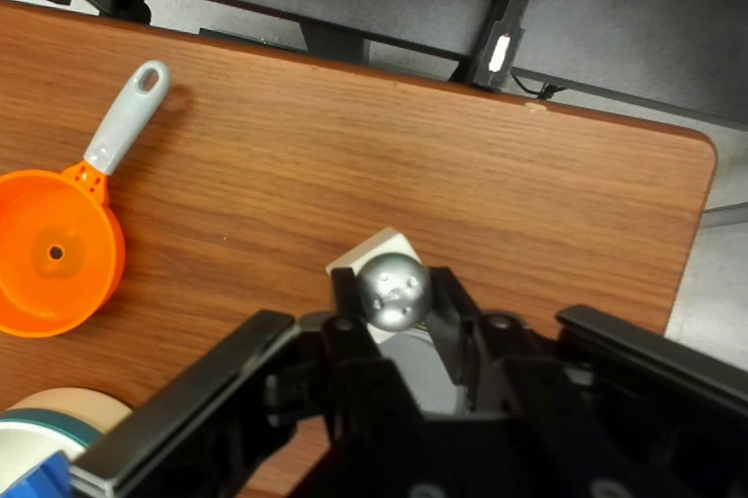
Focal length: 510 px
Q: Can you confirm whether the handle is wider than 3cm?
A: no
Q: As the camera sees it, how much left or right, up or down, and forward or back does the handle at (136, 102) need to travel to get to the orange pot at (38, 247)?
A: left: 7.1cm; down: 7.4cm; forward: 4.0cm
